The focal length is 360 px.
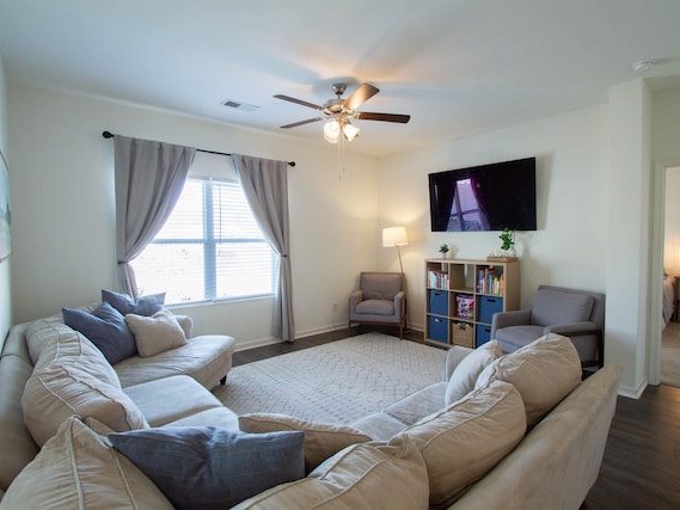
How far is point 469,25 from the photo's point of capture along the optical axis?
217 centimetres

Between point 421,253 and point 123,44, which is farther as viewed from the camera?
point 421,253

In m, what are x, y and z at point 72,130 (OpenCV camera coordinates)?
(-2.46, -1.14, 3.33)

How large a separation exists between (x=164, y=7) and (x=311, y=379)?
120 inches

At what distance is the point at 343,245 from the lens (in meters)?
5.40

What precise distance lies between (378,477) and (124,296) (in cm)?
309

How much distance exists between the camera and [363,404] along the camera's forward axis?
2932 millimetres

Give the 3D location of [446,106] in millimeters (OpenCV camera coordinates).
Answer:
(1082, -1500, 3580)

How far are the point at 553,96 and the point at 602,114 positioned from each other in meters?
0.66

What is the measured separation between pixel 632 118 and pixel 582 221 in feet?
3.63

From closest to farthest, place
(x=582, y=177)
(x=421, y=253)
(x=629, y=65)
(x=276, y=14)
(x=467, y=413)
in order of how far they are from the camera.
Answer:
(x=467, y=413), (x=276, y=14), (x=629, y=65), (x=582, y=177), (x=421, y=253)

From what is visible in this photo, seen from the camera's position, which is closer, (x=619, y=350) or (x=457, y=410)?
(x=457, y=410)

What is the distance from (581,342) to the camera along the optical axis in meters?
3.13

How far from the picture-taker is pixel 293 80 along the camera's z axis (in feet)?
9.71

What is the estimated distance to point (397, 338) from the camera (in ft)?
15.8

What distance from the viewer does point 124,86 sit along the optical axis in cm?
316

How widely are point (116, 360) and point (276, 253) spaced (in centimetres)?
228

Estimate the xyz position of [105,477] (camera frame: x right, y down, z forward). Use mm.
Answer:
(-516, 491, 798)

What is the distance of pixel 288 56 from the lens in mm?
2578

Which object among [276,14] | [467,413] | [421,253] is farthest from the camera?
[421,253]

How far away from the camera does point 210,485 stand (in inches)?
34.8

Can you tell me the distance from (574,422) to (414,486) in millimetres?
741

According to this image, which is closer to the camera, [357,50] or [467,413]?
[467,413]
